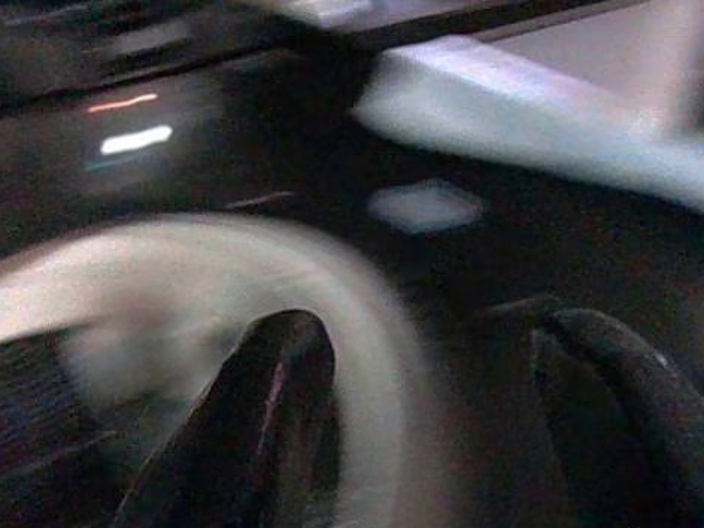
How much distance separates the camera from pixel <682, 406>? Give it in centimetres. Roughly is fine. Return JSON. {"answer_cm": 7}
How far from the camera would you say pixel <573, 481> is? Give it in centimetres. Roughly is fine. Return JSON. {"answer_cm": 8}
What's the z-distance of pixel <545, 325> from the camera? Give it in centimetres. Roughly is fine. Return JSON. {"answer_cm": 10}
What's the as-the-crow-flies distance from pixel <682, 406> to pixel <572, 378>? Give it in centimetres. Roughly is fine. Return JSON. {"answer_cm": 2}
Can you see whether pixel <627, 5> or pixel <572, 378> is farther from the camera? Return JSON. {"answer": "pixel <627, 5>"}
What's the range from the camera to pixel <560, 358>? Give it in centimetres. Roughly is fine. Return JSON. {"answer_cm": 9}
Estimate the real-world distance between pixel <573, 481> and pixel <560, 358>. Give it in centimetres. Roughly is fine. Return JSON. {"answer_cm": 2}
Camera distance of pixel <543, 354>? Give it in centimetres. Roughly is fine. Return JSON. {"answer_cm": 10}
